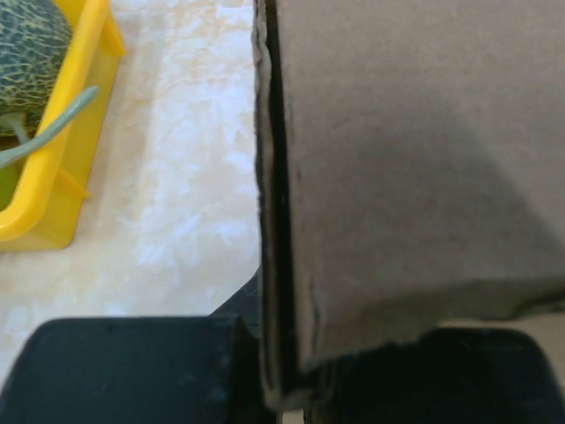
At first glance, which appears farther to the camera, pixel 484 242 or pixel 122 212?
pixel 122 212

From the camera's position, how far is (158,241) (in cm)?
23.9

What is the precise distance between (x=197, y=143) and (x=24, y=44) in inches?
4.78

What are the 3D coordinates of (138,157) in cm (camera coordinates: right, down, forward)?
(-11.3, -4.3, 27.4)

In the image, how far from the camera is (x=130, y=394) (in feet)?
0.099

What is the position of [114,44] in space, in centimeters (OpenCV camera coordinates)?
(-14.6, -14.6, 30.2)

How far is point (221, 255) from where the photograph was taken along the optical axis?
23.2cm

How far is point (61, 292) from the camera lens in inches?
8.93

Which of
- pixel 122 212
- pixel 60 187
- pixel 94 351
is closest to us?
pixel 94 351

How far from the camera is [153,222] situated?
0.808 ft

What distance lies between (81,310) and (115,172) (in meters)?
0.105

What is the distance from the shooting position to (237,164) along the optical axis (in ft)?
0.869

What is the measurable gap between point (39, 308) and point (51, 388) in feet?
0.788

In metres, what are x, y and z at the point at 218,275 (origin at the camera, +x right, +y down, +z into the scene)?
(-0.041, 0.041, 0.226)

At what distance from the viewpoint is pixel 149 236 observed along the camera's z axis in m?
0.242

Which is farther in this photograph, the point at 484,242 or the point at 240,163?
the point at 240,163

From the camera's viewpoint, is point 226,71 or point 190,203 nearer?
point 190,203

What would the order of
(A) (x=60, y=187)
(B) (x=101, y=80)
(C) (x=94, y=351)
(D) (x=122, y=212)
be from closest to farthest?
(C) (x=94, y=351) < (A) (x=60, y=187) < (D) (x=122, y=212) < (B) (x=101, y=80)

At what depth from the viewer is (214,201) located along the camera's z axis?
9.89 inches

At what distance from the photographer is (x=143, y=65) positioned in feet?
1.058

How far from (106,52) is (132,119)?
0.203 feet

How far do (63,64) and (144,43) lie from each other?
0.121m
